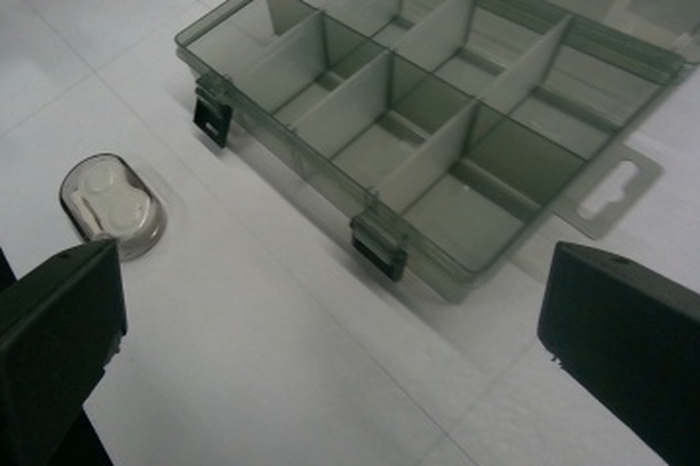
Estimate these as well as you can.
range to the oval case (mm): 214
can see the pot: no
